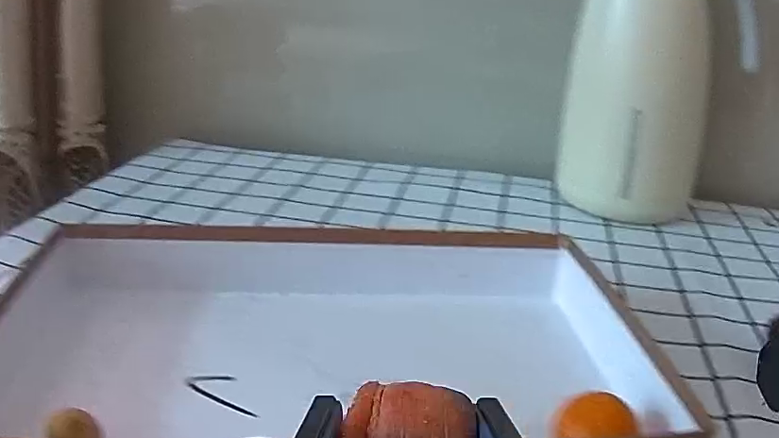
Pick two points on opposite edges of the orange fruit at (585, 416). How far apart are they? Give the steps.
Physical size ≈ 3.6 cm
Edge pixels: (554, 416), (635, 416)
Apparent size = 635 - 554 = 81 px
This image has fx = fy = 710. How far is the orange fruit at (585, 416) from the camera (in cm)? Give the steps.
Distance = focal length · physical size / apparent size = 710 · 3.6 / 81 = 31.6 cm
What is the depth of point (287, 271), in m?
0.44
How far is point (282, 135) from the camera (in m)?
0.77
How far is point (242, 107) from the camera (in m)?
0.76
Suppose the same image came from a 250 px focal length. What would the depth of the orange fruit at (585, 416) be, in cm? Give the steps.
Distance = focal length · physical size / apparent size = 250 · 3.6 / 81 = 11.1 cm
